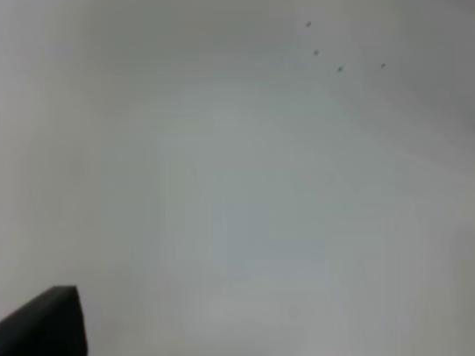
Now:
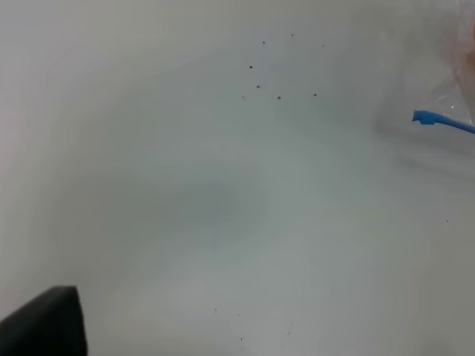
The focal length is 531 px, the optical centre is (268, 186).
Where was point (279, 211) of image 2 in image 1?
[327, 225]
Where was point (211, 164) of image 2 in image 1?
[247, 166]
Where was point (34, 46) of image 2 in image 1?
[27, 9]
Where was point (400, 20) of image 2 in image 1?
out of view
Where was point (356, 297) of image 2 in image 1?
[413, 327]
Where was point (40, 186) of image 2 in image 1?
[57, 192]
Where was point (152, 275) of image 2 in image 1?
[188, 298]
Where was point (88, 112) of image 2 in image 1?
[101, 99]
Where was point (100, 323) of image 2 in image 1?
[137, 349]
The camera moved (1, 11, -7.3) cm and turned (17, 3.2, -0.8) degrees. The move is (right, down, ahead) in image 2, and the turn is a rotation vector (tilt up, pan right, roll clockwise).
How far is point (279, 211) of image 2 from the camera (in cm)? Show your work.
Match in image 1: (327, 225)
Lens distortion: small
With the camera's turn undone = (327, 225) rotated by (-17, -3.2, 0.8) degrees = (298, 392)
Parallax in y = 392 − 211 = 181 px
Pixels from centre = 392 − 186 = 206 px
Depth = (focal length × move down − pixels from centre × move ahead) / parallax = (531 × 11 − 206 × (-7.3)) / 181 = (5841 − (-1503.8)) / 181 = 7344.8 / 181 = 40.6 cm
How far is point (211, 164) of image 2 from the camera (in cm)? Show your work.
Match in image 1: (247, 166)
Lens distortion: small
With the camera's turn undone = (247, 166) rotated by (-17, -3.2, 0.8) degrees = (215, 326)
Parallax in y = 326 − 164 = 162 px
Pixels from centre = 326 − 186 = 140 px
Depth = (focal length × move down − pixels from centre × move ahead) / parallax = (531 × 11 − 140 × (-7.3)) / 162 = (5841 − (-1022)) / 162 = 6863 / 162 = 42.4 cm
